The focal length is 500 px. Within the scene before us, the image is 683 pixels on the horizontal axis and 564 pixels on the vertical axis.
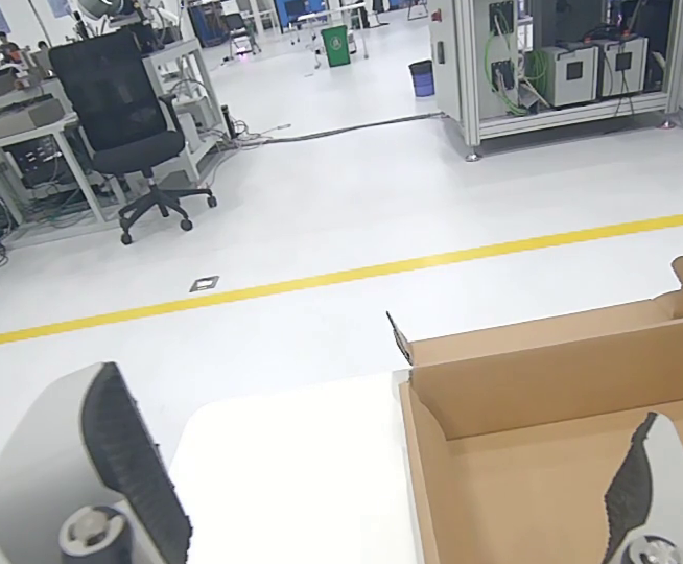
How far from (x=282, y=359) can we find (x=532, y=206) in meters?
1.398

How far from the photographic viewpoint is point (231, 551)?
1.132 ft

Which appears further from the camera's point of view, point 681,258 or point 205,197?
point 205,197

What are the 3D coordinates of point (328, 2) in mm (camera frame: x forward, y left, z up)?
(6373, 136, 3155)

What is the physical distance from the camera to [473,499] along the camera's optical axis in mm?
328

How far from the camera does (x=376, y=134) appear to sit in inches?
152.94

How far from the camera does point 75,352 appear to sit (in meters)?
2.119

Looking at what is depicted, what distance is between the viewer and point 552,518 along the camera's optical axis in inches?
11.81

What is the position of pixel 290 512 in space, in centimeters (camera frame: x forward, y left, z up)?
(36.7, 4.1, -17.7)

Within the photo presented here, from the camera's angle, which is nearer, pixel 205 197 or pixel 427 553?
pixel 427 553

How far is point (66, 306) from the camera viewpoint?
253.7 centimetres

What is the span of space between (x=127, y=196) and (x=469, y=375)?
370.6 centimetres

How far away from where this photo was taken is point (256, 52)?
6627mm

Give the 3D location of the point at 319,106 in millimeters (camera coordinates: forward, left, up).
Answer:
(4806, 189, 1528)

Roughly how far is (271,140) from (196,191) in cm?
117.0

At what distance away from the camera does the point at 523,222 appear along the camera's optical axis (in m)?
2.252

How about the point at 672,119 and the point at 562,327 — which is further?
the point at 672,119

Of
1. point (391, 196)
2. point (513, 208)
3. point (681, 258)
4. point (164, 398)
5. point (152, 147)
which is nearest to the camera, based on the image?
point (681, 258)

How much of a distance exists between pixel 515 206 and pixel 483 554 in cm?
230.4

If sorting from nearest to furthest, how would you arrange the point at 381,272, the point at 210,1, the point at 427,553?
the point at 427,553 → the point at 381,272 → the point at 210,1

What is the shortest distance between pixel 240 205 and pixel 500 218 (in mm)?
1611

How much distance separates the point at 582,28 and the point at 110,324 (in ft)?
10.402

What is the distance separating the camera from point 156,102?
3176 mm
